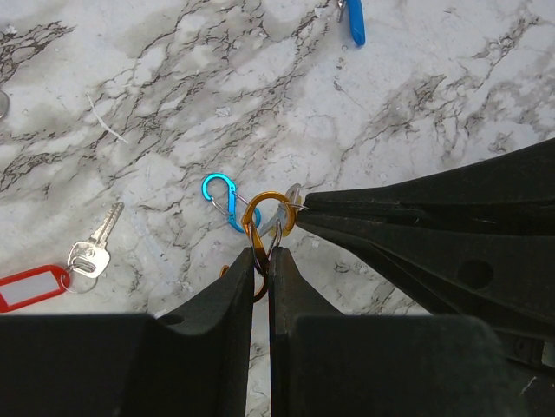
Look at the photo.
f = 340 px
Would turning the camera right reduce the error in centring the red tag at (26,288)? No.
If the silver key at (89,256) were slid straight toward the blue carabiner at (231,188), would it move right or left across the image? Right.
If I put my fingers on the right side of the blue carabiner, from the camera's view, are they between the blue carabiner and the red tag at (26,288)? No.
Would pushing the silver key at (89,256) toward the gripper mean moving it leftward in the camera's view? No.
